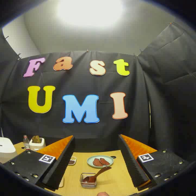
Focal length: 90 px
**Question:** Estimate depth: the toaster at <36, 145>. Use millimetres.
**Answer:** ~425mm

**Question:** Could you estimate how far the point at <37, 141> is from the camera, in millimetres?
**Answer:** ~490mm

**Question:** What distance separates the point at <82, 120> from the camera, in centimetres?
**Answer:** ~76.2cm

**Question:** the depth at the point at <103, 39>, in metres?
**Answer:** ~1.658m

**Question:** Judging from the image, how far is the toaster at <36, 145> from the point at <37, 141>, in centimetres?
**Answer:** ~7.2cm

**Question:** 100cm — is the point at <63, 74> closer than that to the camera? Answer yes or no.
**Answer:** yes

